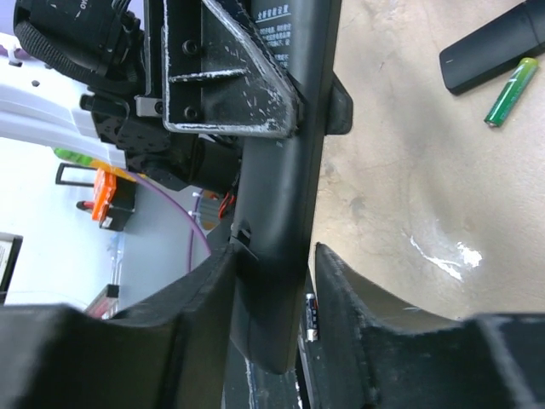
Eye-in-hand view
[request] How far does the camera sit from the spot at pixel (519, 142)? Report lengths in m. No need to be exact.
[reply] 0.20 m
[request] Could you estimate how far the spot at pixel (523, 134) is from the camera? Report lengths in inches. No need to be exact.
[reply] 8 in
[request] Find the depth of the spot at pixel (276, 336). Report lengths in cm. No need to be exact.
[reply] 14 cm
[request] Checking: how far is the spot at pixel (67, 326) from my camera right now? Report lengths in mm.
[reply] 33 mm
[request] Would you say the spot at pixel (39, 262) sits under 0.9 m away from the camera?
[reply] no
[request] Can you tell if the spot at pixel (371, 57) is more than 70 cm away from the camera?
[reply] no
